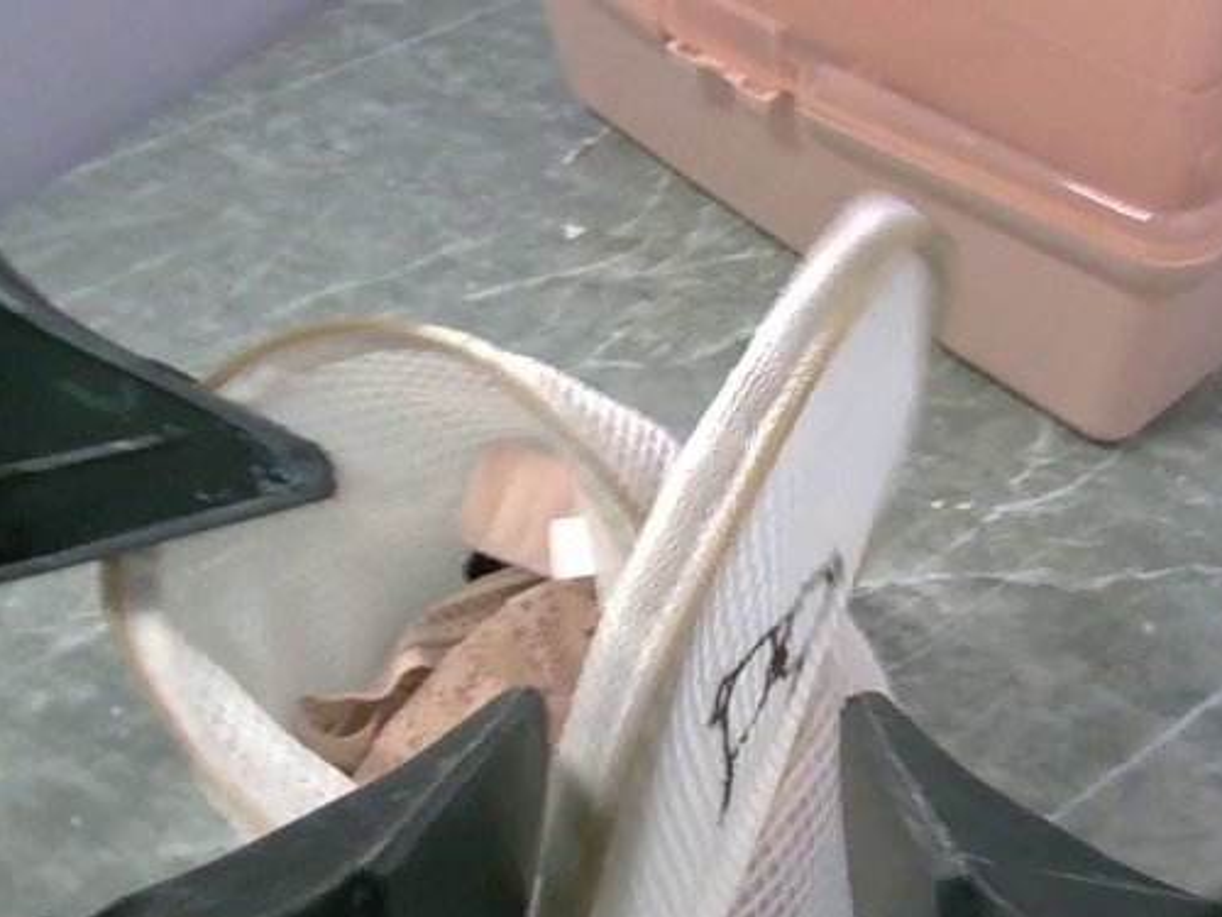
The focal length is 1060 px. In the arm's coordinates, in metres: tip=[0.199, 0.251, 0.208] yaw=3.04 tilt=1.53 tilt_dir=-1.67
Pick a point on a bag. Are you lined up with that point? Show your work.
Bag: at (690, 915)
Going straight down, the gripper lands at: (694, 715)
Offset right in the picture ≈ -0.004 m
Offset up in the picture ≈ -0.020 m
Picture right, in the arm's axes = (cos(yaw), sin(yaw)) = (cos(3.04), sin(3.04)) = (-0.995, 0.101)
Picture up, in the arm's axes = (-sin(yaw), cos(yaw)) = (-0.101, -0.995)
Move = offset right × picture right + offset up × picture up = -0.004 × (-0.995, 0.101) + (-0.020) × (-0.101, -0.995) = (0.006, 0.019) m
Target = tip + move = (0.199, 0.251) + (0.006, 0.019) = (0.205, 0.270) m
Distance to move = √(0.006² + 0.019²) = 0.01992 m
Lined up (within 0.02 m)? 0.01992 < 0.02, so yes
